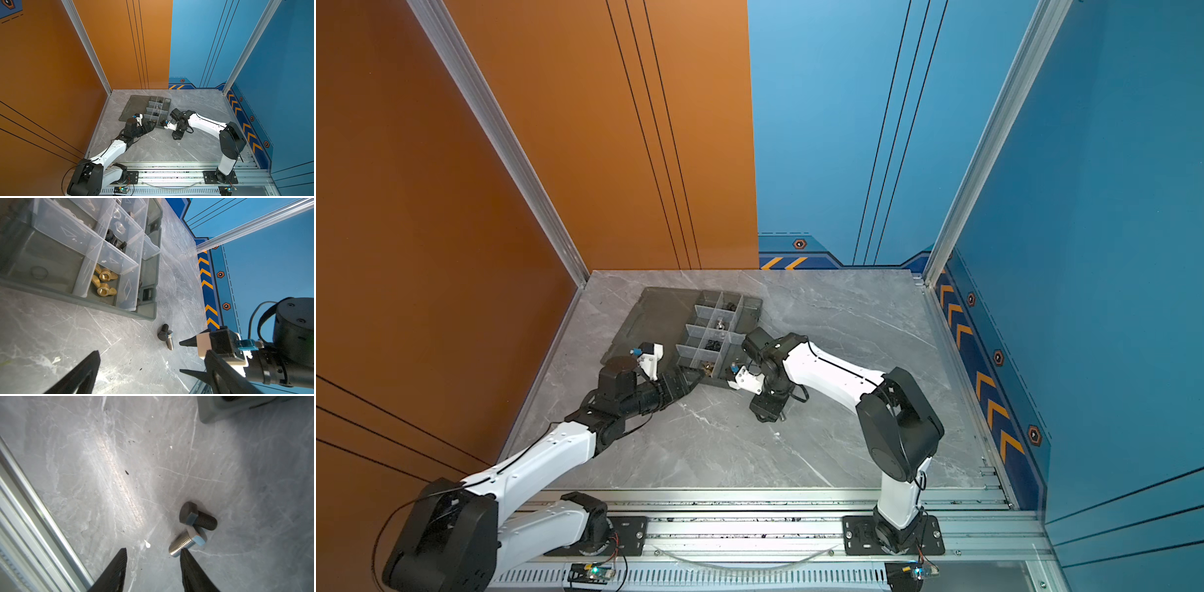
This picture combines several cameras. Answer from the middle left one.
### How far is the silver screw located at (169,343) displaced sideways from the gripper fingers? Reply in plain English.
Just about 49 mm right.

### In which lateral direction, left or right, does the black screw located at (164,333) sit relative to the gripper? Reply in plain English.
The answer is right.

### From where this photo was taken, how far away is the black screw located at (164,333)? Reply in plain English.
Maybe 277 mm.

